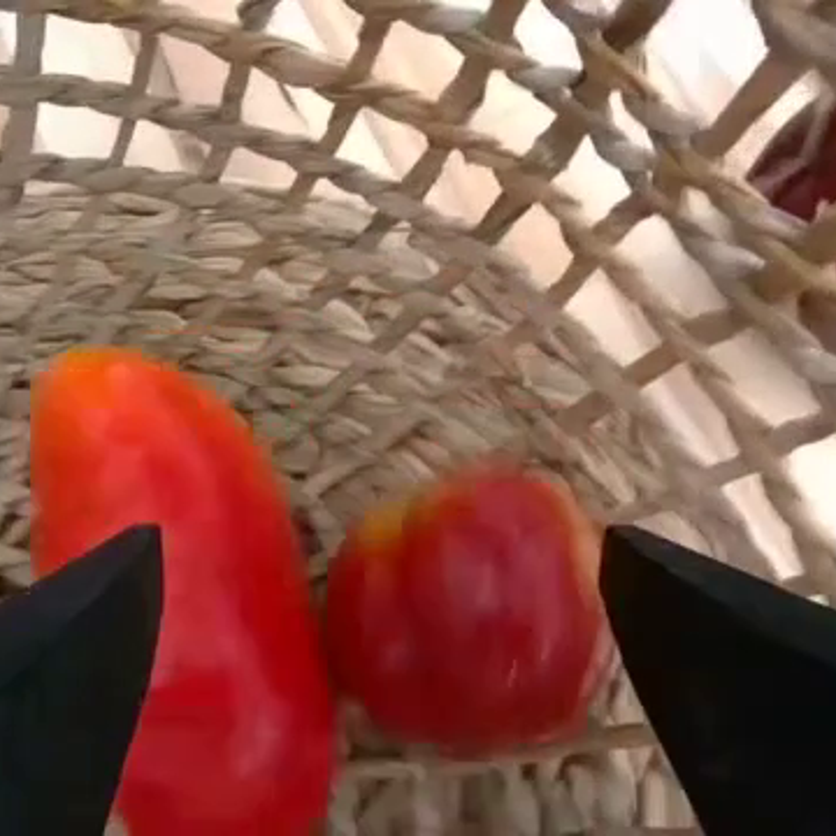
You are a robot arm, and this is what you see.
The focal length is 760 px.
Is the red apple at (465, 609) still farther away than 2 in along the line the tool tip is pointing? No
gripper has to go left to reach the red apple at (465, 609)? No
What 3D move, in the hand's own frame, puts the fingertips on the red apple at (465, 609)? Right by 0.7 in; down by 1.2 in; forward by 1.1 in
